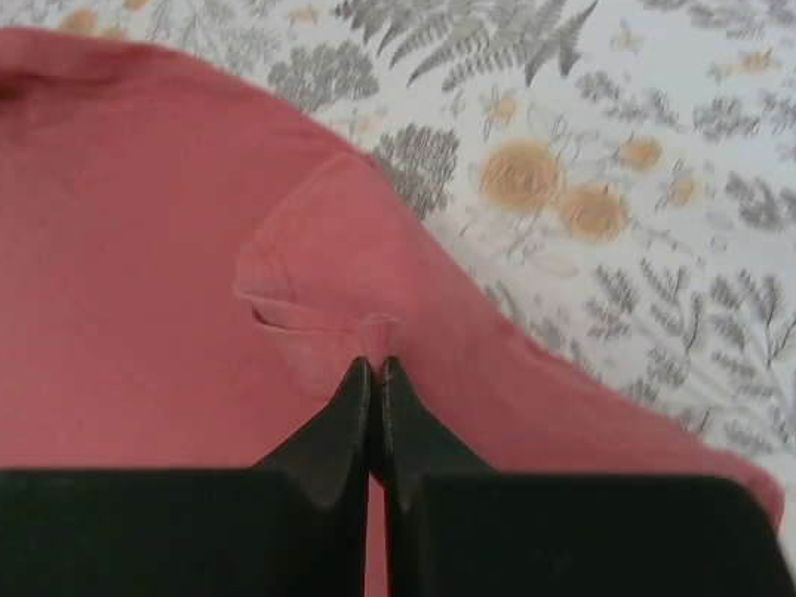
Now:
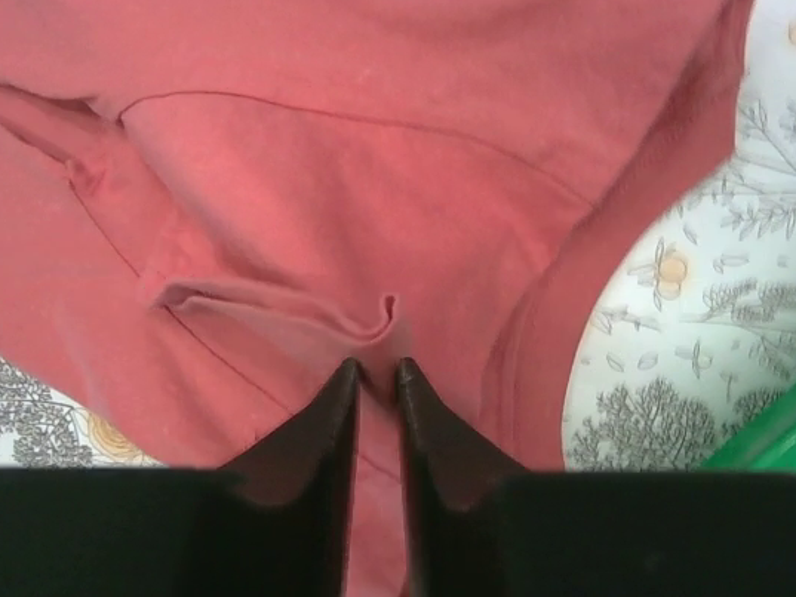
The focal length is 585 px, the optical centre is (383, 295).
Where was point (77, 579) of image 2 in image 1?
on the gripper
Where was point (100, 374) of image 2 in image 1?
out of view
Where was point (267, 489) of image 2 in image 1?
on the gripper
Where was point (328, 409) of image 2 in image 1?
on the gripper
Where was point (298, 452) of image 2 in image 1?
on the gripper
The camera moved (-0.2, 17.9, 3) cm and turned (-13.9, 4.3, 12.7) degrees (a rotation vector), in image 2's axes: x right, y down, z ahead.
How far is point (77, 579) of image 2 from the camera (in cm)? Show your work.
Match in image 1: it moves with the camera, so can't triangulate
Depth ≈ 3.0 cm
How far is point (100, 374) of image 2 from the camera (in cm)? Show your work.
Match in image 1: out of view, so can't triangulate
Depth ≈ 28.4 cm
